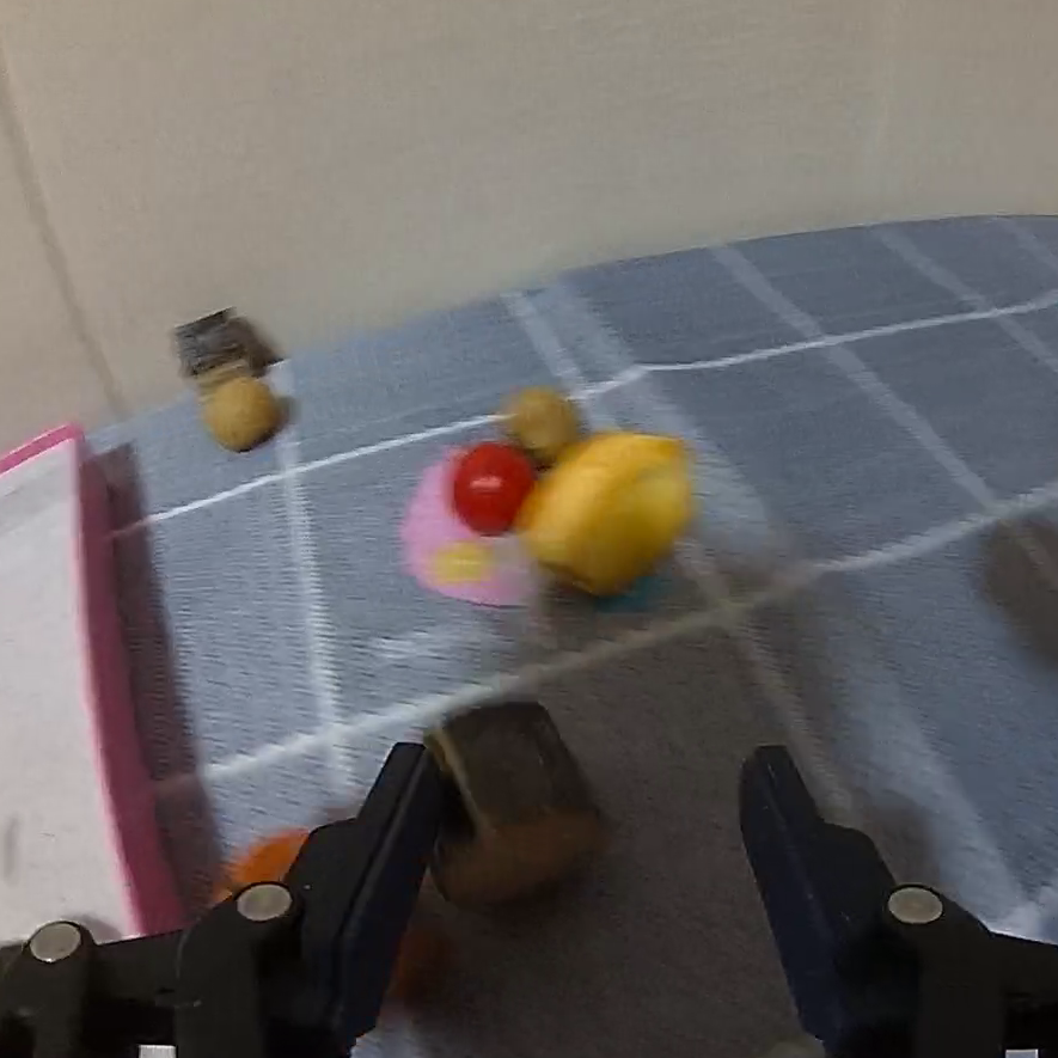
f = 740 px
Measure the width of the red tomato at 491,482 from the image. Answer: 2.1 cm
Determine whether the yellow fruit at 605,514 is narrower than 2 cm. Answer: no
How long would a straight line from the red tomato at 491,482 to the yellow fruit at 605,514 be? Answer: 3.4 cm
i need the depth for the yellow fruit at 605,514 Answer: 18.8 cm
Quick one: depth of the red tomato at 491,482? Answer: 19.8 cm
